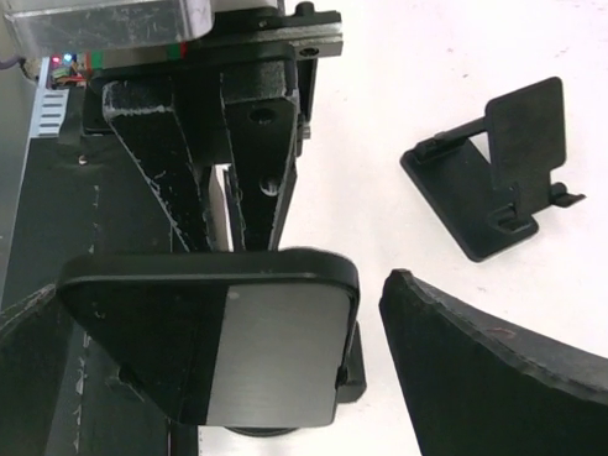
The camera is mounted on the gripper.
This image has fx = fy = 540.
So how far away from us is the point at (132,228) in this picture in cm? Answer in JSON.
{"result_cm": 41.8}
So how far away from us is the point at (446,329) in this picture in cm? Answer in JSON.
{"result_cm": 11.6}
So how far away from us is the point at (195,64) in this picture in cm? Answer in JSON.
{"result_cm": 15.0}
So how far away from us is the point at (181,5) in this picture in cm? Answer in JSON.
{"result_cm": 10.3}
